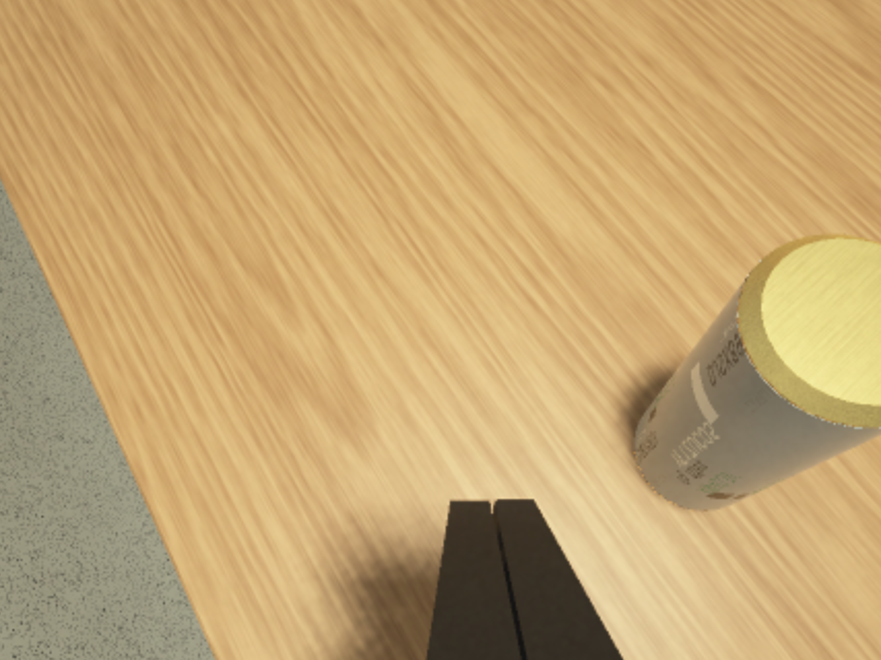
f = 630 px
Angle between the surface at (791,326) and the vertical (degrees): 90
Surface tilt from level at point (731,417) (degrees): 90
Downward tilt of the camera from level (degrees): 64
